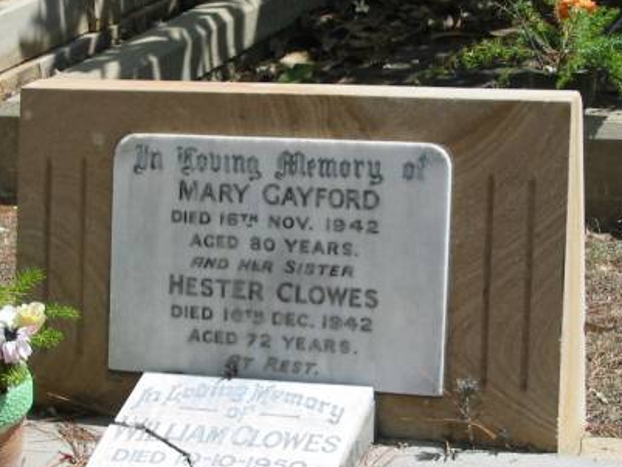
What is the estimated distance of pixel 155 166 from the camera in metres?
4.72

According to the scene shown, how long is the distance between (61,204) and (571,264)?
5.30 feet

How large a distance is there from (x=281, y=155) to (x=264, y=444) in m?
0.88

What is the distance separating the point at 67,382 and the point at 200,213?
730 millimetres

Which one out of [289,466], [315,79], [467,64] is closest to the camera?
[289,466]

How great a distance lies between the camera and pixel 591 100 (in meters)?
7.41

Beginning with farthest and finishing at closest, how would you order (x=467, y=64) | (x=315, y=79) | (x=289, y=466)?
(x=315, y=79) → (x=467, y=64) → (x=289, y=466)

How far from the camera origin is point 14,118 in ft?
24.8

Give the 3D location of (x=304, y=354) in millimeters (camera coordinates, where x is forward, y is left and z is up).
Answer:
(4619, 19, -366)

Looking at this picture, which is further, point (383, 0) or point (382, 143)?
point (383, 0)

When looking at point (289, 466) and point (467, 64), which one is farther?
point (467, 64)

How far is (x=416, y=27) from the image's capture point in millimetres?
10343

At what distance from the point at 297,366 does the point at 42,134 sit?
3.67 ft

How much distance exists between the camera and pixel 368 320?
15.0 ft

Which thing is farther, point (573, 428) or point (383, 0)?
point (383, 0)

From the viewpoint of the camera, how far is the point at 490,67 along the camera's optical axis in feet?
28.3

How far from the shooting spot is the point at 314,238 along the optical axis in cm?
459

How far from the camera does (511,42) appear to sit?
820cm

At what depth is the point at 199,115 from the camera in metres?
4.71

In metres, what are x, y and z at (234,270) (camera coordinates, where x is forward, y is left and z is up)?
(4.67, 0.23, -0.11)

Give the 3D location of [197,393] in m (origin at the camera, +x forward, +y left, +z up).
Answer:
(4.59, 0.34, -0.48)

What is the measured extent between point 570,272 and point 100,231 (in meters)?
1.47

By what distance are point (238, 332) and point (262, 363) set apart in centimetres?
12
